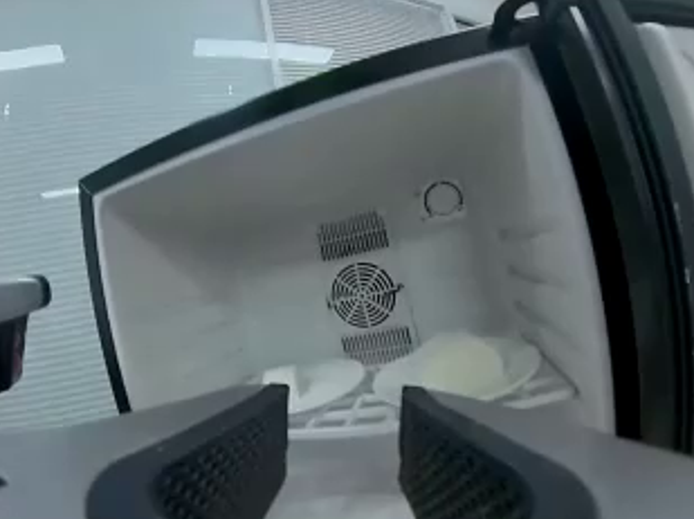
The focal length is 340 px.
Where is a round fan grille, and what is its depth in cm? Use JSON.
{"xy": [362, 293], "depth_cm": 42.0}
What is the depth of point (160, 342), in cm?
30.8
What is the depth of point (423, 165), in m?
0.40
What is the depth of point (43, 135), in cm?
81.1
